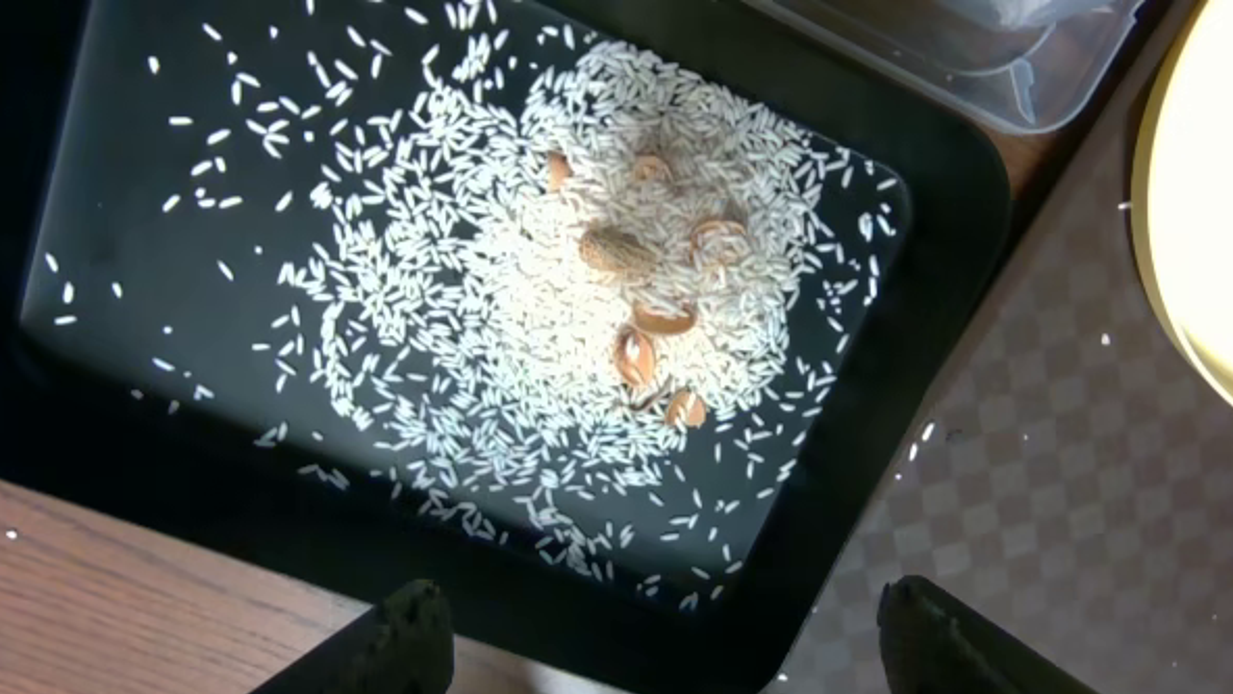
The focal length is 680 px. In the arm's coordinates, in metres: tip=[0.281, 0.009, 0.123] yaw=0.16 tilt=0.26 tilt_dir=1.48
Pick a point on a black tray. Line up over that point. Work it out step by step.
Black tray: pixel (98, 457)
Spot straight below the gripper: (632, 401)
Offset right in the image ~ -0.157 m
Offset up in the image ~ -0.011 m
Image right, in the arm's axes = (cos(yaw), sin(yaw)) = (cos(0.16), sin(0.16)) = (0.987, 0.159)
Image up, in the arm's axes = (-sin(yaw), cos(yaw)) = (-0.159, 0.987)
Move = offset right * image right + offset up * image up = -0.157 * (0.987, 0.159) + (-0.011) * (-0.159, 0.987) = (-0.153, -0.036) m
Target = tip + move = (0.281, 0.009) + (-0.153, -0.036) = (0.128, -0.027) m
Length of the move = sqrt((-0.153)**2 + (-0.036)**2) = 0.157 m
Lined up before moving (within 0.02 m)? 0.157 >= 0.02, so no
